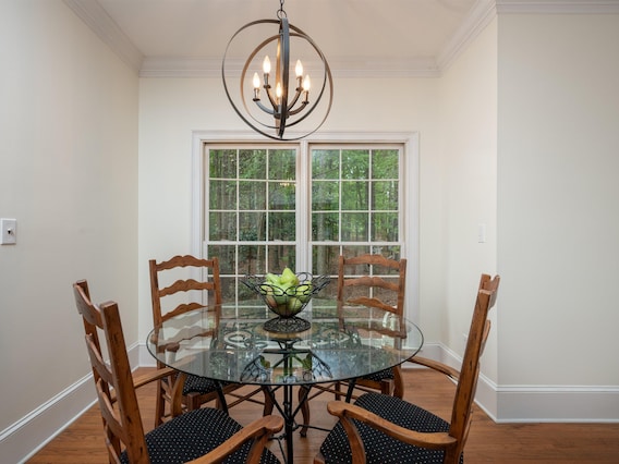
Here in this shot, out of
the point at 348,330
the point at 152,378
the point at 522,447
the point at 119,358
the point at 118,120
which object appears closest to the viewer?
the point at 119,358

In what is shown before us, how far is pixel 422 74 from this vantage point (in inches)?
126

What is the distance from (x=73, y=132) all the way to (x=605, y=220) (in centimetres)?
364

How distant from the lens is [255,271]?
3.28 meters

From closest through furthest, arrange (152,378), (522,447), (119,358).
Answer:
1. (119,358)
2. (152,378)
3. (522,447)

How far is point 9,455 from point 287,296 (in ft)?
5.62

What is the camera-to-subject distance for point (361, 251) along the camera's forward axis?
3.32 meters

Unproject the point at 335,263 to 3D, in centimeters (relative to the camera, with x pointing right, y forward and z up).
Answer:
(25, 331, -31)

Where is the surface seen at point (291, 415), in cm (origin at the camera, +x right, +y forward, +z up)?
(-9, 153, -84)

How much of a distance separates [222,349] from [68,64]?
218 centimetres

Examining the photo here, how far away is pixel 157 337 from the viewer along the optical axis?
164 centimetres

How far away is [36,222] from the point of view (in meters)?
1.90

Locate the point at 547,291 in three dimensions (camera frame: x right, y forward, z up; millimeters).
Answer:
(1597, 2321, -399)

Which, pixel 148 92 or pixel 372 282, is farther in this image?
pixel 148 92

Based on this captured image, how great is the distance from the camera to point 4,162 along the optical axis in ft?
5.57

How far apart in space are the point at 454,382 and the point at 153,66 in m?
3.88

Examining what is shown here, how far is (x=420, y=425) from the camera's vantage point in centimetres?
134

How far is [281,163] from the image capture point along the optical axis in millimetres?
3297

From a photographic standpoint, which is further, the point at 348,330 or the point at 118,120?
the point at 118,120

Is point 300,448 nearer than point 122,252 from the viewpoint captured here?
Yes

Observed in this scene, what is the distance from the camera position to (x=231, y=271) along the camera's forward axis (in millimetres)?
3260

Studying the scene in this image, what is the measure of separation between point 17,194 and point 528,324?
324 cm

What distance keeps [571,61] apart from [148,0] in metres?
2.94
